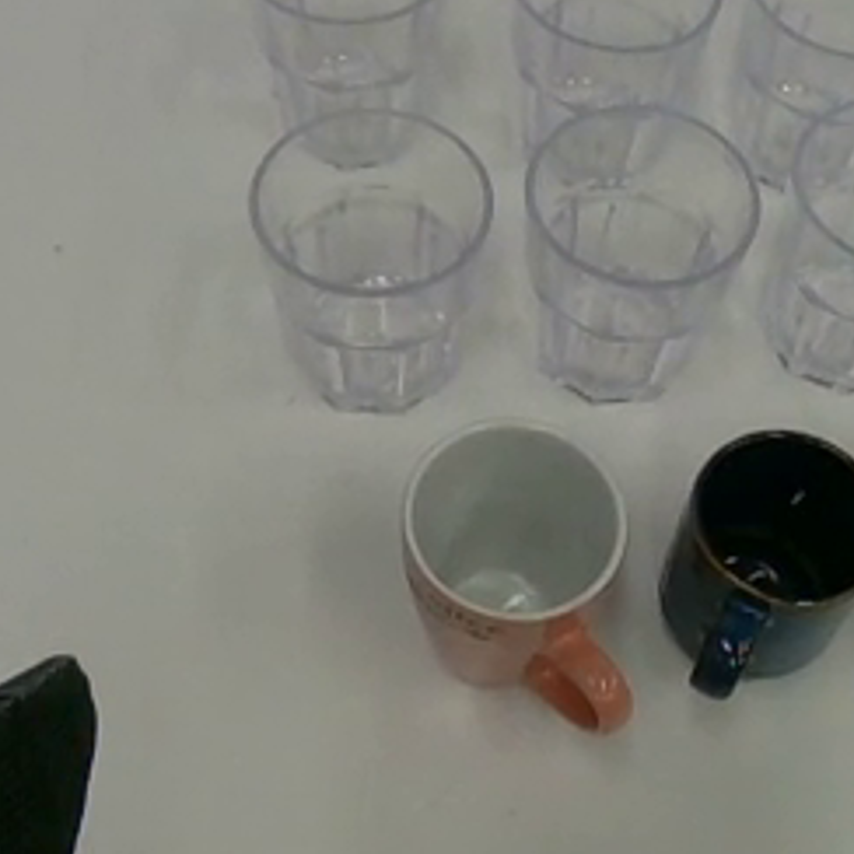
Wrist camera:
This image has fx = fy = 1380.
In image pixels, stepping by dx = x of the dark blue mug at (785, 526) minus x of the salmon-orange mug at (512, 519) moves you which way, left or right?
Answer:
Right
From the camera's view, to catch the dark blue mug at (785, 526) before it topples sideways into the salmon-orange mug at (512, 519), put the support on its right or left side?
Answer:
Left
